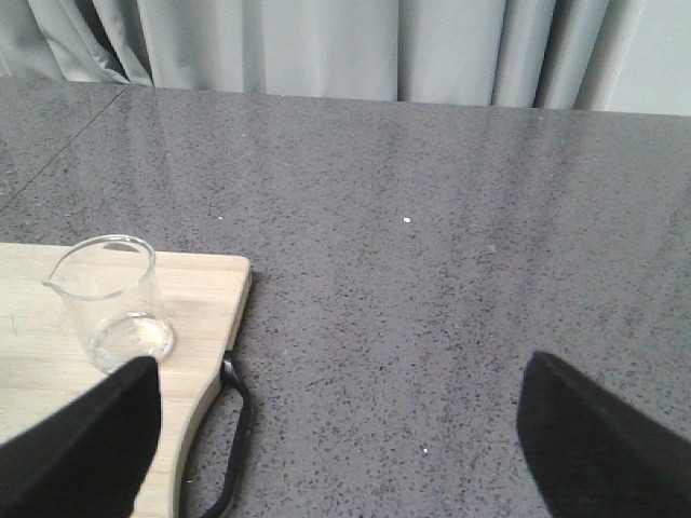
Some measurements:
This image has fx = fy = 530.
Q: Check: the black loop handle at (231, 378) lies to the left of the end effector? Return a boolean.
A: True
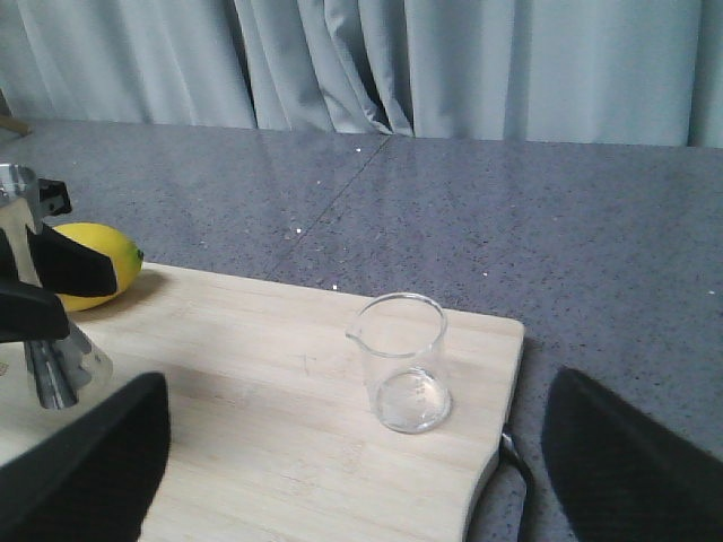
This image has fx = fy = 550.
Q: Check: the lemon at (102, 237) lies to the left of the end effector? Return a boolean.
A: True
